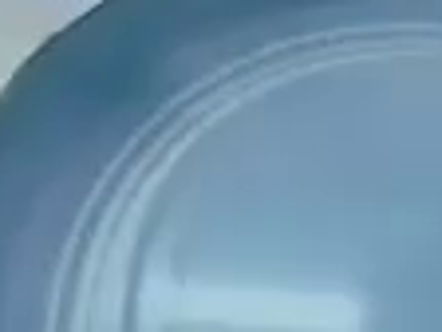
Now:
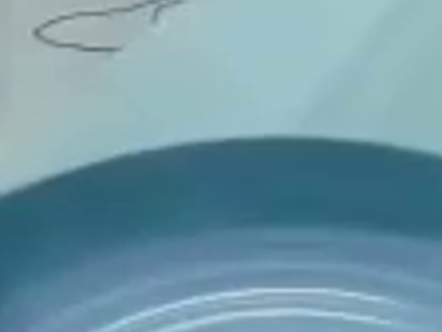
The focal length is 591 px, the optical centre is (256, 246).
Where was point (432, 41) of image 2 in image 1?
out of view
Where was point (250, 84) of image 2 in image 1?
out of view
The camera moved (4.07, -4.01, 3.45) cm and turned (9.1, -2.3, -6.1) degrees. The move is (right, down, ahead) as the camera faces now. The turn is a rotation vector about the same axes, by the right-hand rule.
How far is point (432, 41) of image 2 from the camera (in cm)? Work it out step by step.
In image 1: out of view, so can't triangulate
Estimated depth ≈ 25.1 cm
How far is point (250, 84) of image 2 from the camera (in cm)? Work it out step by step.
In image 1: out of view, so can't triangulate
Estimated depth ≈ 22.8 cm
